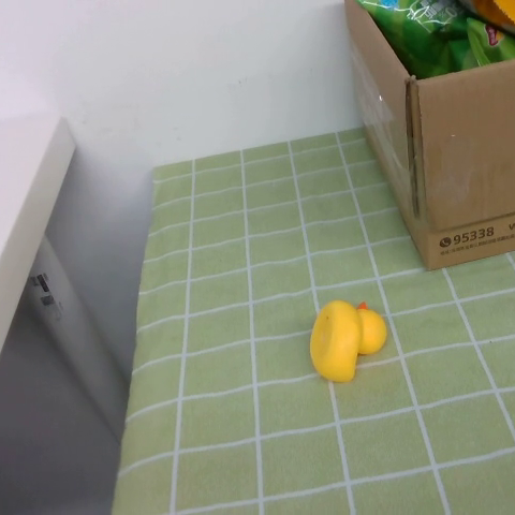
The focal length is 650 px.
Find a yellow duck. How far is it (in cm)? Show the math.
Position in the image: (347, 332)
Edges: (314, 367), (369, 310)
Span in the image = sqrt((369 - 314)^2 + (367 - 310)^2) = 79 px
True span: about 5.1 cm
Depth = focal length * true span / span in the image = 650 * 5.1 / 79 = 42.0 cm
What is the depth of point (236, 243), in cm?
53.7
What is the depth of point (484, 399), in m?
0.379
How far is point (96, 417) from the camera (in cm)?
73.9
